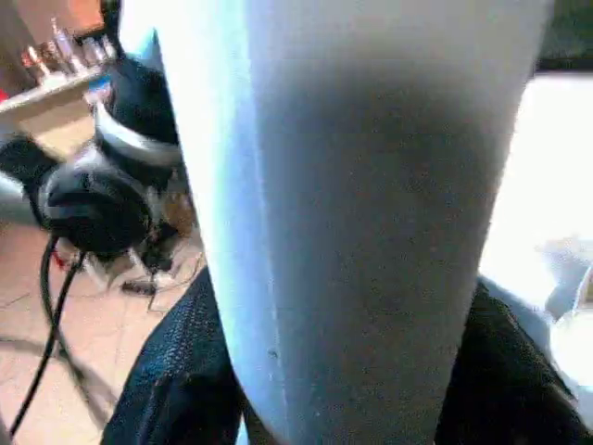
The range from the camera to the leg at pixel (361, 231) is 0.048 m.
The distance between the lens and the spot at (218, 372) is 0.065 m.
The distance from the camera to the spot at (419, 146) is 0.042 m.
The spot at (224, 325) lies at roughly 0.067 m from the camera.
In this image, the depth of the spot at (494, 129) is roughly 0.042 m.
